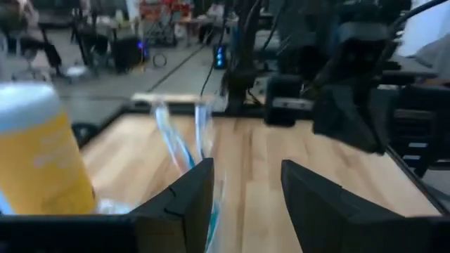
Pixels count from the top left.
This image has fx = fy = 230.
Only counting the approach direction, the yellow jar is forward of the fingertip plane by 155 millimeters.
The lateral offset of the yellow jar from the gripper fingertips is 249 millimeters to the left.
